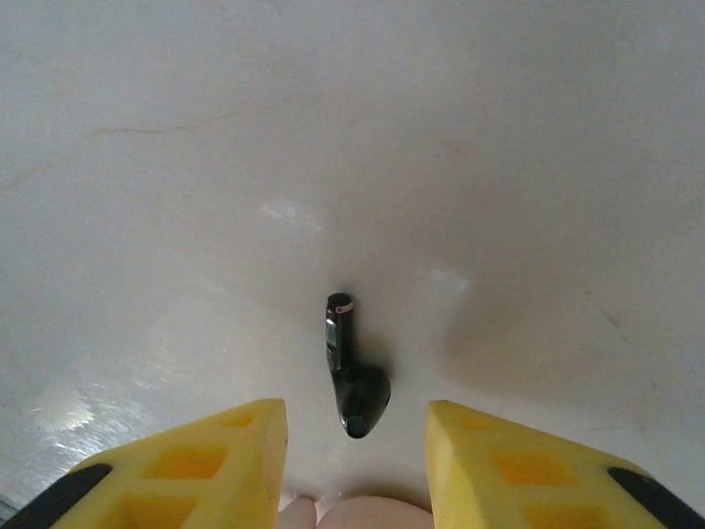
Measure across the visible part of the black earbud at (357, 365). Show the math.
Physical size ≈ 3.0 cm
Opposite edges: (342, 293), (371, 430)
Apparent size = √((371 − 342)² + (430 − 293)²) = 140 px
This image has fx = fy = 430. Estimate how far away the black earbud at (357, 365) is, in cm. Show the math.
Depth = focal length × physical size ÷ apparent size = 430 × 3.0 ÷ 140 = 9.2 cm
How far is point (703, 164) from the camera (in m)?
0.063
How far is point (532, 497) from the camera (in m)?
0.057
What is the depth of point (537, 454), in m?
0.069
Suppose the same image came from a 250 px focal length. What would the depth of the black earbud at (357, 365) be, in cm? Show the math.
Depth = focal length × physical size ÷ apparent size = 250 × 3.0 ÷ 140 = 5.4 cm
